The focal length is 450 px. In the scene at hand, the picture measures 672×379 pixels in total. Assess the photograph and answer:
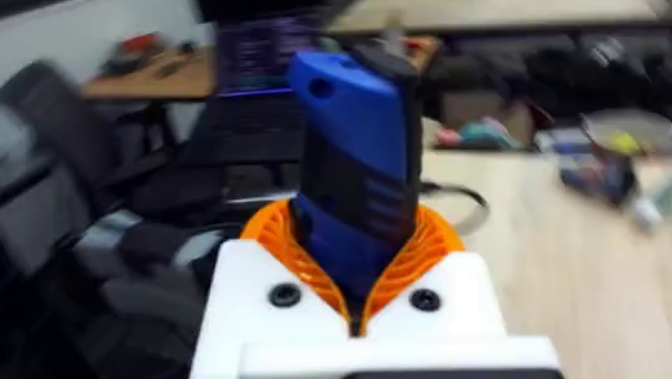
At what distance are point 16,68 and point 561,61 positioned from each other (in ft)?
8.85

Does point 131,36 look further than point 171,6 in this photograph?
No

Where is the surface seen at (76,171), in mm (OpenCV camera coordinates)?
(-875, -62, 1542)

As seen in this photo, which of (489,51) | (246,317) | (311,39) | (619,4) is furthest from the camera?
(489,51)

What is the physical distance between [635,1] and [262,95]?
1.76 metres

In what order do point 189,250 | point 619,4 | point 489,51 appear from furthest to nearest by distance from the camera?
1. point 489,51
2. point 619,4
3. point 189,250

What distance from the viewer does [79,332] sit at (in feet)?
6.18

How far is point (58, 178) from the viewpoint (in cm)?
217.1

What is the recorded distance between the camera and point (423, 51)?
1732 mm

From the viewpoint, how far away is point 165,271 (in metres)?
0.48

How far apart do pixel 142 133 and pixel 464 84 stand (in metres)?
1.86

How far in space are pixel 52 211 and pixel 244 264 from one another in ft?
7.88

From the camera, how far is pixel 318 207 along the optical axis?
6.64 inches

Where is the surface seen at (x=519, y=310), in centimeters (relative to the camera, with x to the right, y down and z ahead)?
(23.0, 15.1, 57.1)

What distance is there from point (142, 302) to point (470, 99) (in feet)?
3.19

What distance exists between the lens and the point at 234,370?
0.395 feet

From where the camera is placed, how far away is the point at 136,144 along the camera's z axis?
223.6 centimetres

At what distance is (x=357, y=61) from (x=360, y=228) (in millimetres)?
60

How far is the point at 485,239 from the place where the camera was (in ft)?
2.24

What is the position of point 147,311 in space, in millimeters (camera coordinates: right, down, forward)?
(-220, 142, 541)

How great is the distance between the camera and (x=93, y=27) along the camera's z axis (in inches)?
86.52

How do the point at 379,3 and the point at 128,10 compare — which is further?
the point at 379,3

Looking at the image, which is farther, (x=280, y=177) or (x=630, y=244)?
(x=280, y=177)
